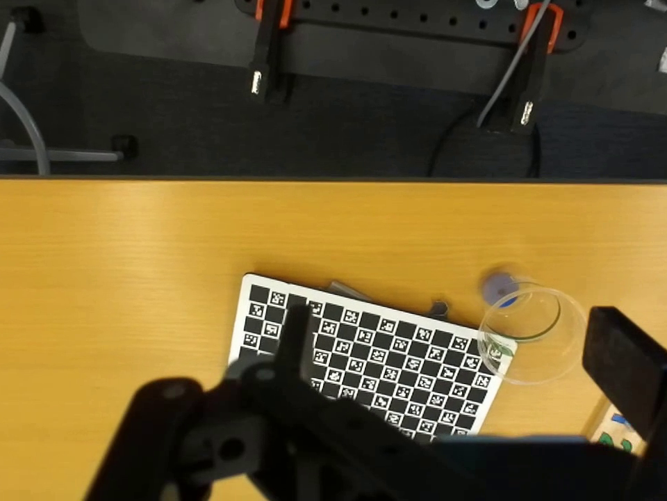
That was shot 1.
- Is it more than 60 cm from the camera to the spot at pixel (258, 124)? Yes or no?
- yes
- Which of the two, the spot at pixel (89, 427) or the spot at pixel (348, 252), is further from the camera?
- the spot at pixel (89, 427)
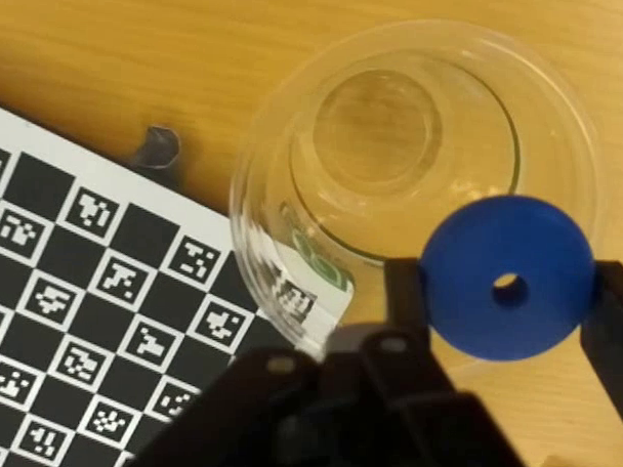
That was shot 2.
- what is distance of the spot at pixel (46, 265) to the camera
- 29 cm
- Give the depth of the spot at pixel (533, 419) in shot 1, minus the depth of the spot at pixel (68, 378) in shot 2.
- 28 cm
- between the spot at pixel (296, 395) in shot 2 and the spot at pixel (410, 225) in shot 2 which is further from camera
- the spot at pixel (410, 225) in shot 2
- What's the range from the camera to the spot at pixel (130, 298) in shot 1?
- 58 cm
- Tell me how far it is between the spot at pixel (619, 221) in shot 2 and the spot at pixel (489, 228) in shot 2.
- 17 cm
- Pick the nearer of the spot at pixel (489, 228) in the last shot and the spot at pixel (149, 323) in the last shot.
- the spot at pixel (489, 228) in the last shot
